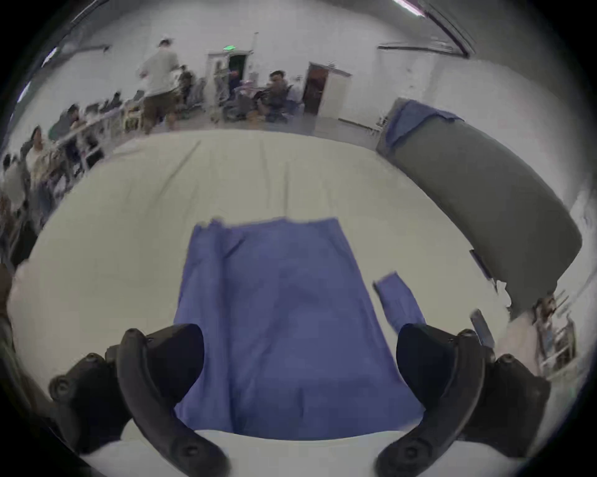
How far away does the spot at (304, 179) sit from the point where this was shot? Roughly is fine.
Maybe 62 centimeters.
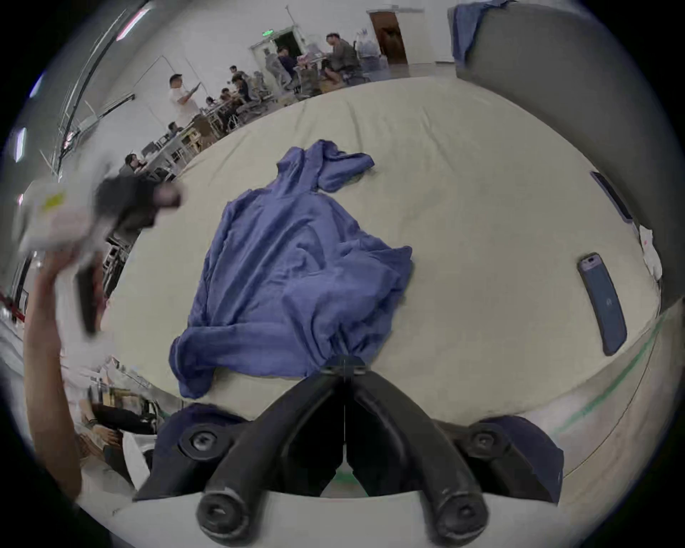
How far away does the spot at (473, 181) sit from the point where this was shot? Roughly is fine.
Maybe 28 centimeters.
